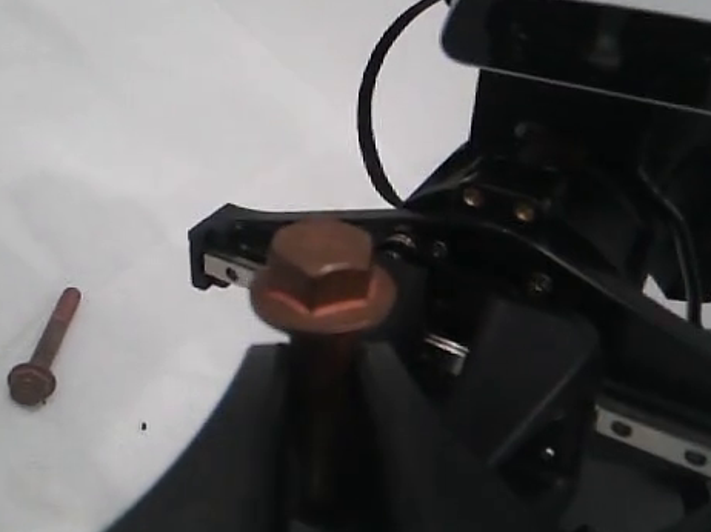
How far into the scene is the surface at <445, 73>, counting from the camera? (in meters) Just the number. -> 0.735
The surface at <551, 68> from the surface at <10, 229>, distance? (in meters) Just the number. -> 0.310
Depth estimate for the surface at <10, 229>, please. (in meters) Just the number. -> 0.386
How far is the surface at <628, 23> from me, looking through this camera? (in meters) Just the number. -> 0.154
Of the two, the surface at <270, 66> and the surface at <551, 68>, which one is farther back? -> surface at <270, 66>
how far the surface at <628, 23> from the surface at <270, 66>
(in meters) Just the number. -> 0.623
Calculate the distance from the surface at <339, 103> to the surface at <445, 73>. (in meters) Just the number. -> 0.115
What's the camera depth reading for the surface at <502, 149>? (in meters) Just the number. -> 0.212
